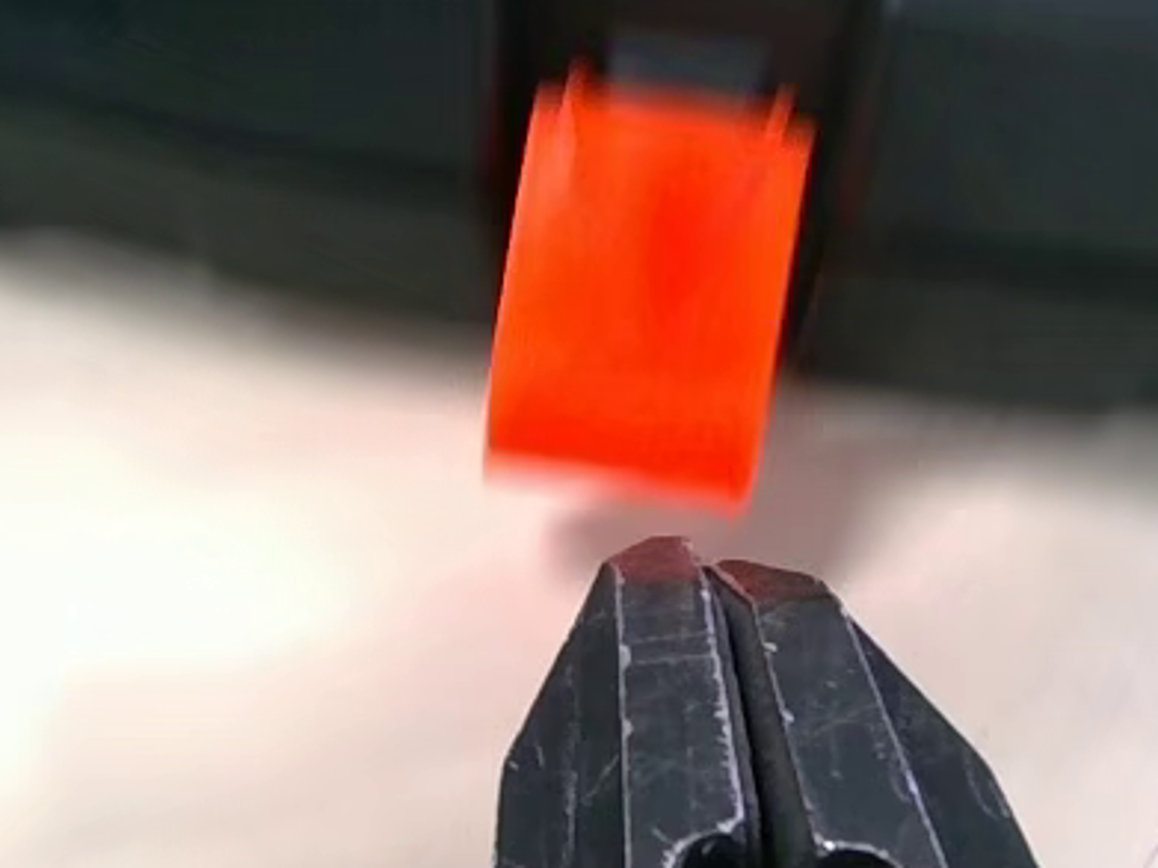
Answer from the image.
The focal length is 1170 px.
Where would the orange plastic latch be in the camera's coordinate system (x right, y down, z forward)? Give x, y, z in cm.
(0.3, -3.1, 10.4)
